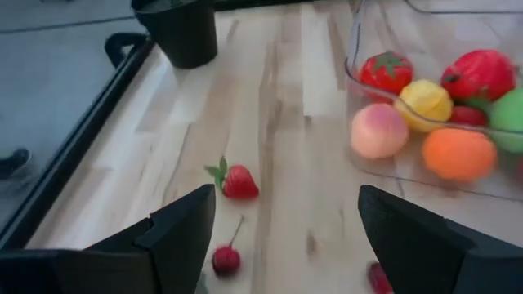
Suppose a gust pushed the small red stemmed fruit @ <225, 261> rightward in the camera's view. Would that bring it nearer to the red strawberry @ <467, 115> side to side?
Yes

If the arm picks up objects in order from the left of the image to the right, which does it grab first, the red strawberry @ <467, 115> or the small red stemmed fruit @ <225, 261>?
The small red stemmed fruit

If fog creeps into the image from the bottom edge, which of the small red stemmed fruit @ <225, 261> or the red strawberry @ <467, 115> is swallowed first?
The small red stemmed fruit

